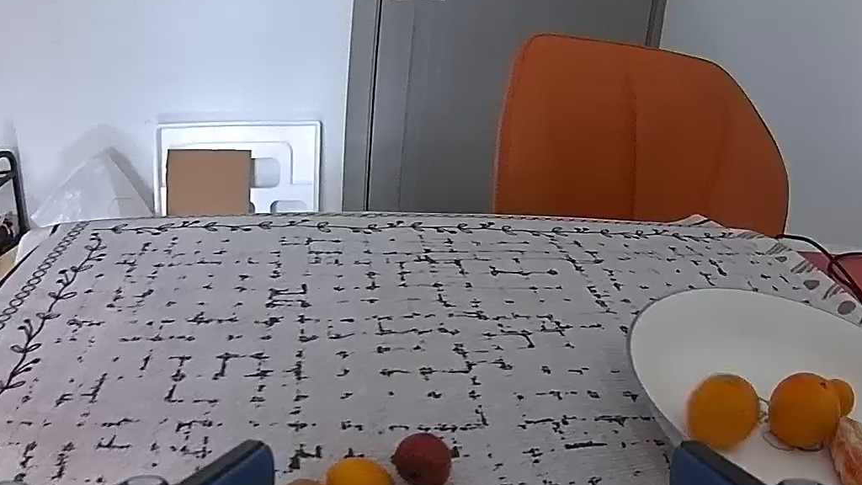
Query: Any idea how wide the red fruit is?
Result: Somewhere near 2.6 centimetres.
Query: Find the depth of the white plate.
Result: Approximately 36.8 centimetres.
Query: The red fruit and the orange chair: which of them is farther from the lens?
Result: Probably the orange chair.
Query: need distance the white plate at (735, 326) to the orange chair at (638, 132)
Result: Close to 54.0 centimetres.
